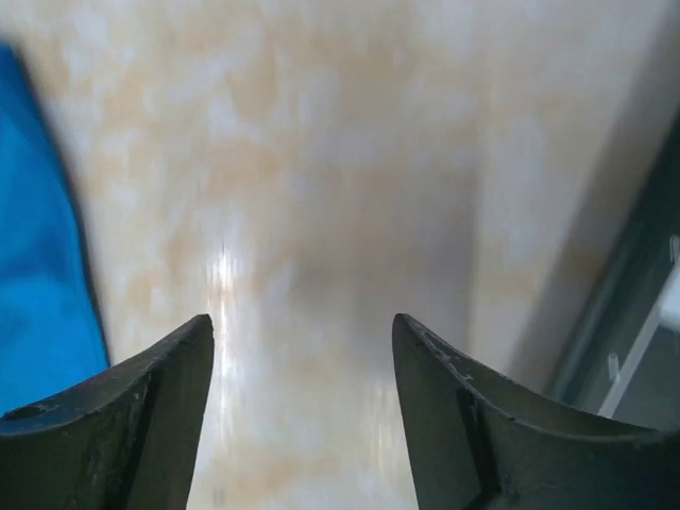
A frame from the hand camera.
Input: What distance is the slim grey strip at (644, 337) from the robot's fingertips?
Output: 3.8 inches
